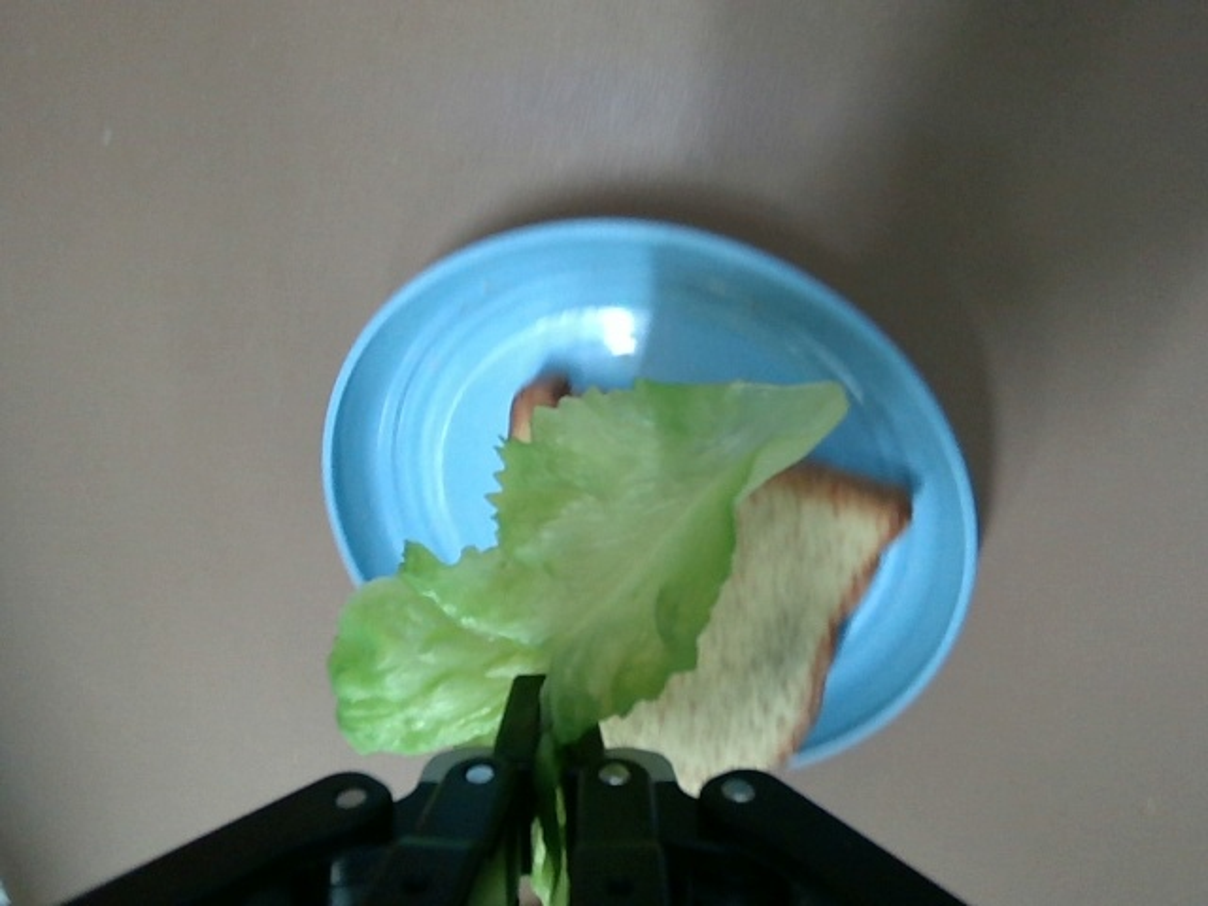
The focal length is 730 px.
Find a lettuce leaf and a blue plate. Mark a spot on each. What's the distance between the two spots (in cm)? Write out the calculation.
Lettuce leaf: pixel (593, 593), depth: about 16.1 cm
Blue plate: pixel (610, 302), depth: about 20.5 cm
Difference across the image: about 7.3 cm
Depth difference = 20.5 - 16.1 = 4.4 cm
Distance = sqrt(difference across the image^2 + depth difference^2) = sqrt(7.3^2 + 4.4^2) = 8.5 cm
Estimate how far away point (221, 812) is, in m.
0.45
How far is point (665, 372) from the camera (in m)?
0.21
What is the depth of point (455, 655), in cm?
16.5
